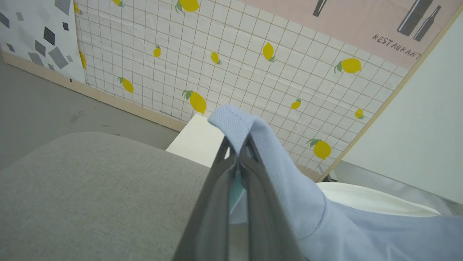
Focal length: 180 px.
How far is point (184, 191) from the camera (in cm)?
26.2
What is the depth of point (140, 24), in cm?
67.2
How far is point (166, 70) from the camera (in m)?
0.753
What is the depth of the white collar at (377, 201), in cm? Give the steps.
Physical size ≈ 3.2 cm
Opposite edges: (375, 213), (380, 191)
Size in the image = √((380 - 375)² + (213 - 191)²) = 23 px
Depth = focal length × physical size / size in the image = 180 × 3.2 / 23 = 25.0 cm
